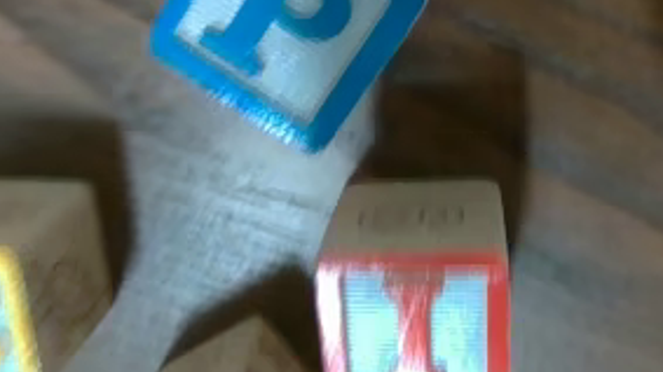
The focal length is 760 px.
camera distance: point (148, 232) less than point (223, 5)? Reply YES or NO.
NO.
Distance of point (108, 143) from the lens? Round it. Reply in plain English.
Roughly 15 centimeters from the viewpoint.
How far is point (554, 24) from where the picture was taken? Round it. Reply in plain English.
Depth: 13 centimeters.
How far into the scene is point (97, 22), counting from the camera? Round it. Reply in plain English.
That's 14 centimeters.
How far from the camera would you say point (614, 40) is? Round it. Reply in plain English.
I'd say 13 centimeters.
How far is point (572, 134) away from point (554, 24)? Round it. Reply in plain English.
2 centimeters
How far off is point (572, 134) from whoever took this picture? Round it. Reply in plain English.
Somewhere near 13 centimeters.
